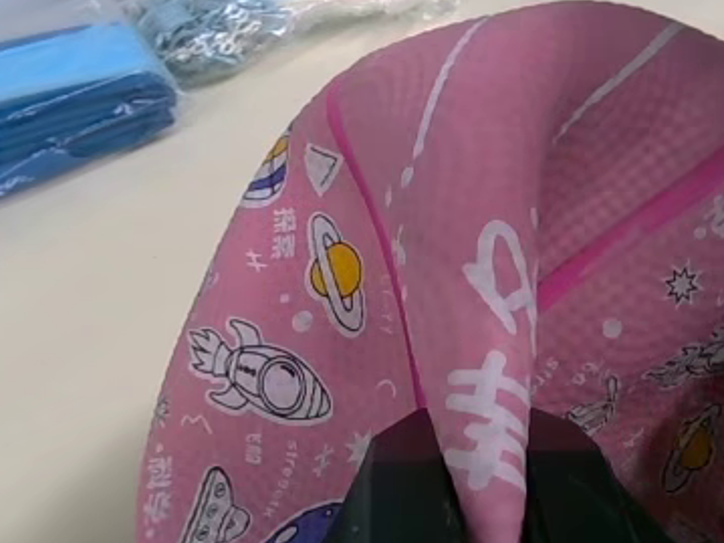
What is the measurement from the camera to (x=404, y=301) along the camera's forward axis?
0.280 ft

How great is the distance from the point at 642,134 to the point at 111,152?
0.418m

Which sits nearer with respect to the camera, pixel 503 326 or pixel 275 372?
pixel 503 326

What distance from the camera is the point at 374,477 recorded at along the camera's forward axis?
0.226 feet

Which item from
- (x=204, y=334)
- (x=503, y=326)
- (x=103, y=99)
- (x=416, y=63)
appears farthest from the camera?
(x=103, y=99)

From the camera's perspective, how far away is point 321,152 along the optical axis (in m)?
0.117

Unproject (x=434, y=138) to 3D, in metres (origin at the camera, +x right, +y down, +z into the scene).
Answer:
(0.008, -0.014, 0.087)

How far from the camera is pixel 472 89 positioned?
0.089 meters

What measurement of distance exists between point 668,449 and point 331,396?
0.179ft

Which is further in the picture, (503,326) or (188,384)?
(188,384)

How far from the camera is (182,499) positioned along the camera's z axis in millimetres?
124

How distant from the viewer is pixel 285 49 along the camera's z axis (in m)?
0.557

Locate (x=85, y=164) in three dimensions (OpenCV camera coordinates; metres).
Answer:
(-0.157, -0.060, 0.474)

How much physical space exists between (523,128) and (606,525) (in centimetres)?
4.4

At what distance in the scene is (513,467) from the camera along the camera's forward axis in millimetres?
68

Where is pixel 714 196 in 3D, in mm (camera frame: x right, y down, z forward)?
(48, -10, 109)

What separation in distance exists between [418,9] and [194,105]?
16.9 centimetres

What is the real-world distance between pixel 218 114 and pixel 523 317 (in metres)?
0.445

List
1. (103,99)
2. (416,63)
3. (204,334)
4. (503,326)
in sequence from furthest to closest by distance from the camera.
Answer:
(103,99), (204,334), (416,63), (503,326)

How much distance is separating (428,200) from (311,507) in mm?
51

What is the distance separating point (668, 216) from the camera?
0.356ft

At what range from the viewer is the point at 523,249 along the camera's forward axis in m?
0.079

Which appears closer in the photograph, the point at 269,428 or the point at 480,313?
the point at 480,313
